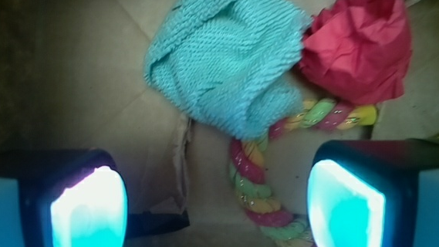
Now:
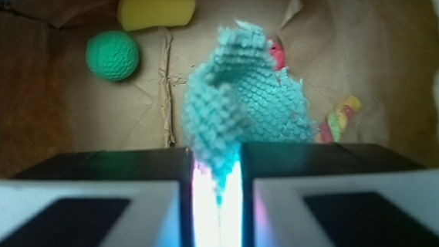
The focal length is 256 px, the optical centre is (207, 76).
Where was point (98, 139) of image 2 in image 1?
[71, 107]
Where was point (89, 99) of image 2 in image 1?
[68, 41]
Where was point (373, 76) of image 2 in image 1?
out of view
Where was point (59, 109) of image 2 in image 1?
[15, 46]
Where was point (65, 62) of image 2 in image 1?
out of view
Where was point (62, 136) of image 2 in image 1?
[13, 90]
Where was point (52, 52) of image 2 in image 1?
out of view
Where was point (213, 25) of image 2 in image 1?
out of view
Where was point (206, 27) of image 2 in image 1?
out of view
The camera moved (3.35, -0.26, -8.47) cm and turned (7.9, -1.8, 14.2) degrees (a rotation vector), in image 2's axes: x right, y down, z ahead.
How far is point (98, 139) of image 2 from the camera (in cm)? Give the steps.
Same point in image 1: (71, 107)
Lens distortion: small
With the camera's turn undone = (71, 107) rotated by (-7.9, 1.8, -14.2) degrees = (93, 175)
Shift in y = 175 - 139 = 36 px
Pixels from centre = 175 - 76 = 99 px
Depth = (focal length * move down - pixels from centre * move ahead) / shift = (256 * (-0.26) - 99 * (-8.47)) / 36 = (-66.56 - (-838.53)) / 36 = 771.97 / 36 = 21.4 cm
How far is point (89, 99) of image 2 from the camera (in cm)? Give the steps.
Same point in image 1: (68, 41)
Lens distortion: small
With the camera's turn undone = (68, 41) rotated by (-7.9, 1.8, -14.2) degrees = (78, 110)
Shift in x = 78 - 89 = -11 px
Pixels from centre = 78 - 207 = -129 px
Depth = (focal length * move right - pixels from centre * move ahead) / shift = (256 * 3.35 - (-129) * (-8.47)) / (-11) = (857.6 - 1092.63) / (-11) = -235.03 / (-11) = 21.4 cm
